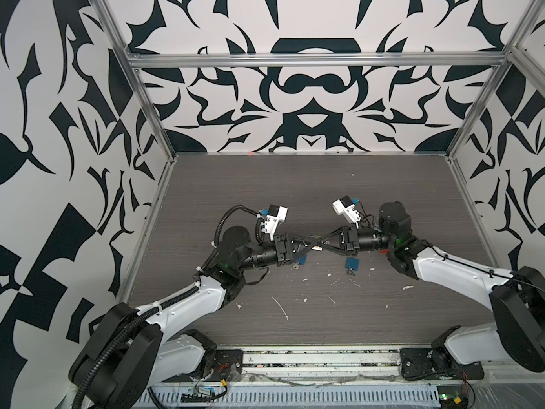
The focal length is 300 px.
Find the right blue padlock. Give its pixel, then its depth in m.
(352, 264), 0.941 m
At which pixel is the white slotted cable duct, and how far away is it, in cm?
(284, 394), 71.9 cm
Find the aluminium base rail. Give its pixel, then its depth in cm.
(261, 366), 76.6 cm
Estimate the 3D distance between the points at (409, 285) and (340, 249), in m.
0.329
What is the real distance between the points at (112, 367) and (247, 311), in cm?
45.9
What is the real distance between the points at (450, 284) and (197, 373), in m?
0.579
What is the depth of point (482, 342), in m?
0.551
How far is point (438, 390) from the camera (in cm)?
72.9
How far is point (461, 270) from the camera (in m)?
0.544
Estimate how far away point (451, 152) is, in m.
1.272
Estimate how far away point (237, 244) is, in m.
0.617
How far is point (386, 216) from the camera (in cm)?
65.8
